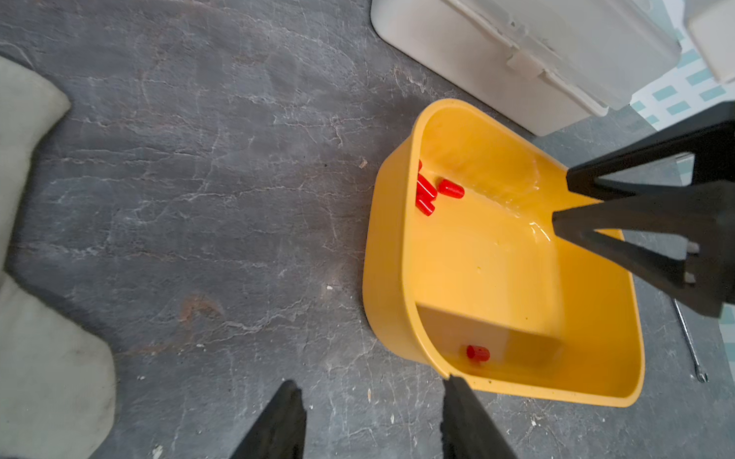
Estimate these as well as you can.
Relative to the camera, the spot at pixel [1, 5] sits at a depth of 15.2 cm.
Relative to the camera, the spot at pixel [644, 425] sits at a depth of 36.7 cm.
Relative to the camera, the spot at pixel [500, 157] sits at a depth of 25.6 cm.
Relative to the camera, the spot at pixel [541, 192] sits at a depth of 29.3 cm.
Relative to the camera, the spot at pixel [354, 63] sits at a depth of 26.1 cm.
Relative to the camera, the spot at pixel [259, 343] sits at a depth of 18.1 cm.
